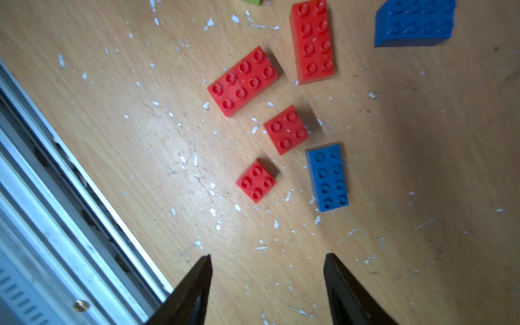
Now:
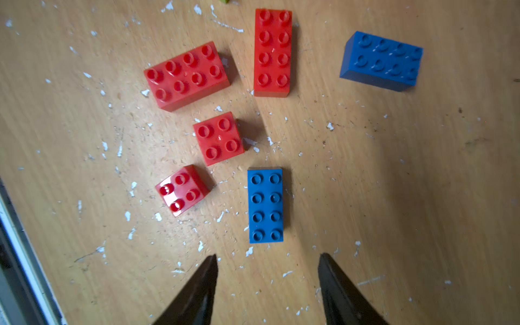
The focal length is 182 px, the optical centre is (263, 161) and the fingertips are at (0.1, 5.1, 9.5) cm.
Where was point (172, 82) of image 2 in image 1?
[233, 91]
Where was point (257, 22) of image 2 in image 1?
[296, 16]
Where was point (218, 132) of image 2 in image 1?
[286, 125]
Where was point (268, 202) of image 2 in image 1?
[332, 174]
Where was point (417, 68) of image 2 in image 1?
[451, 19]
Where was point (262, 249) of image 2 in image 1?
[328, 216]
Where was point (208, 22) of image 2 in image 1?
[246, 28]
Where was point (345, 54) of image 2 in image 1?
[377, 23]
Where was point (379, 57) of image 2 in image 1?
[414, 19]
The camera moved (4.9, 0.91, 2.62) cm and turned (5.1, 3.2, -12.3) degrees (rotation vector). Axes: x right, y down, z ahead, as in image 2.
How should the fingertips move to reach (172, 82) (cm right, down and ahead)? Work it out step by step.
In image 1: (233, 91)
Lens distortion: small
Corrected for the turn = (233, 91) rotated by (-5.1, -3.2, 12.3) degrees = (237, 103)
Shift in x = 237 - 172 = 65 px
Pixels from centre = 237 - 263 = -26 px
Depth = (focal length * move right - pixels from centre * move ahead) / shift = (182 * 4.9 - (-26) * 2.62) / 65 = (891.8 - (-68.12)) / 65 = 959.92 / 65 = 14.8 cm
Right of the camera ≈ -7.4 cm
Down from the camera ≈ -6.0 cm
Offset = (right, down, depth) - fingertips = (-7.4, -6.0, 14.8) - (0.1, 5.1, 9.5) = (-7.5, -11.1, 5.3) cm
If I closed now, would that point be between the fingertips? no
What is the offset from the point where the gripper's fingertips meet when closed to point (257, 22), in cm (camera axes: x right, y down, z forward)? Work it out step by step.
In image 1: (296, 16)
Lens distortion: small
Corrected for the turn = (296, 16) rotated by (-5.1, -3.2, 12.3) degrees = (310, 51)
Shift in x = 310 - 257 = 53 px
Pixels from centre = 310 - 263 = 47 px
Depth = (focal length * move right - pixels from centre * move ahead) / shift = (182 * 4.9 - 47 * 2.62) / 53 = (891.8 - 123.14) / 53 = 768.66 / 53 = 14.5 cm
Right of the camera ≈ -0.5 cm
Down from the camera ≈ -10.3 cm
Offset = (right, down, depth) - fingertips = (-0.5, -10.3, 14.5) - (0.1, 5.1, 9.5) = (-0.6, -15.4, 5.0) cm
If I closed now, would that point be between the fingertips? no
